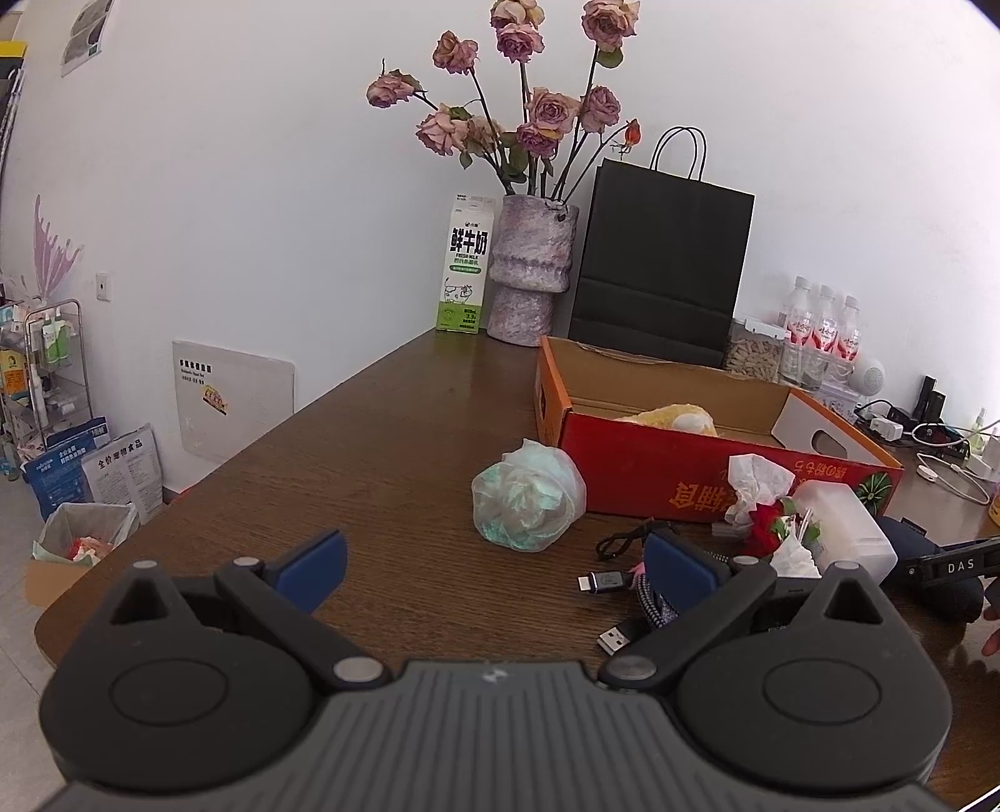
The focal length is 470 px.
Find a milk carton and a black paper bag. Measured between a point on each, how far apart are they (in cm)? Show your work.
Milk carton: pixel (470, 235), depth ~ 72.0 cm
Black paper bag: pixel (664, 249), depth ~ 65.8 cm
Gap in the image plane ~ 30.5 cm
Depth gap = 72.0 - 65.8 = 6.2 cm
Distance = sqrt(gap in the image plane**2 + depth gap**2) = sqrt(30.5**2 + 6.2**2) = 31.1 cm
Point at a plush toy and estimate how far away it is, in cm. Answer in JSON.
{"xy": [689, 418], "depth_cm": 31.2}
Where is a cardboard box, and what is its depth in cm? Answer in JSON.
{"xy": [640, 472], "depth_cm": 30.0}
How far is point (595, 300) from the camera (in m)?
0.703
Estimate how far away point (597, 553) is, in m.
0.268
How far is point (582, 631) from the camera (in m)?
0.214
